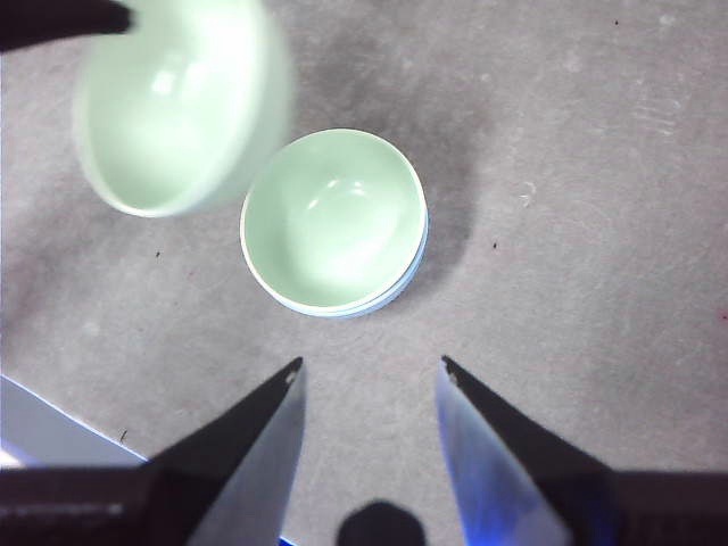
Taking depth into account, what's the distance between the point at (549, 336) and the point at (332, 60)?
Answer:
34.5 cm
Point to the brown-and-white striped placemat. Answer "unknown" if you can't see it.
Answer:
unknown
Tell me if the carried bowl is farther away than the point at (160, 282). Write 1 for yes and 0 for no. Answer "unknown" if you can't see it.
Answer:
0
I'd like the distance from the camera to the point at (150, 381).
Answer:
42.7 cm
